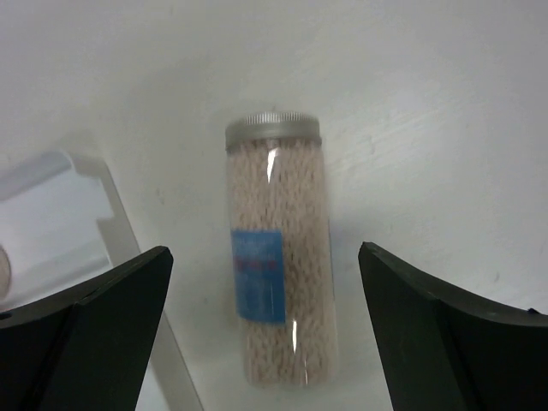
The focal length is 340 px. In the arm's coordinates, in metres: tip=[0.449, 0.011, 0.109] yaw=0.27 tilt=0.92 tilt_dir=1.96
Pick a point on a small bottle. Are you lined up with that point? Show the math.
Small bottle: at (276, 179)
Going straight down, the gripper lands at: (276, 247)
Gap right in the picture ≈ 0.001 m
Gap up in the picture ≈ 0.036 m
Picture right, in the arm's axes = (cos(yaw), sin(yaw)) = (cos(0.27), sin(0.27)) = (0.964, 0.267)
Picture up, in the arm's axes = (-sin(yaw), cos(yaw)) = (-0.267, 0.964)
Move = gap right · picture right + gap up · picture up = 0.001 · (0.964, 0.267) + 0.036 · (-0.267, 0.964) = (-0.009, 0.035) m
Goal = tip + move = (0.449, 0.011) + (-0.009, 0.035) = (0.440, 0.046) m
Distance to move = √((-0.009)² + 0.035²) = 0.036 m
Lined up (within 0.02 m)? 0.036 ≥ 0.02, so no
